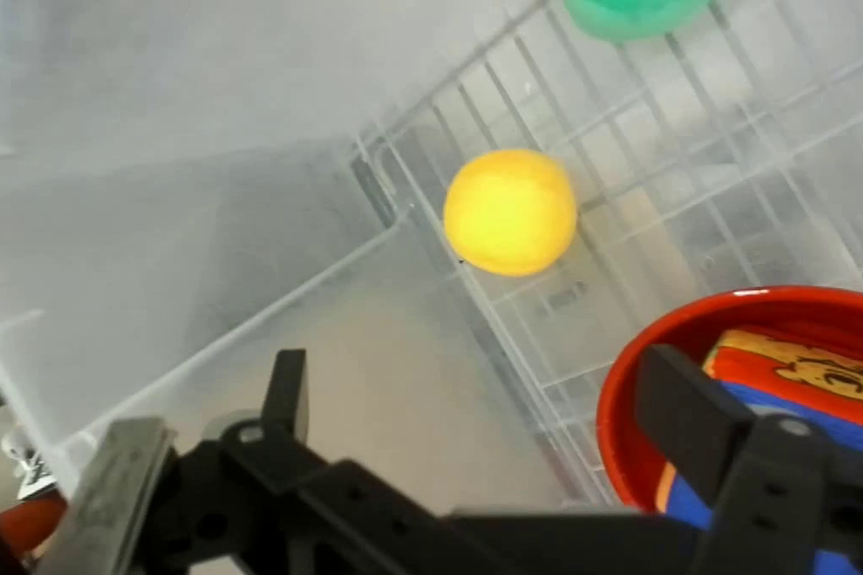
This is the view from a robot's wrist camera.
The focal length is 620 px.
The yellow ball @ (511, 205) is approximately seven centimetres in width.
Of the green ball @ (620, 26) and the yellow ball @ (511, 205), the one in front from the camera's view is the green ball.
The depth at the red bowl is twenty-four centimetres.
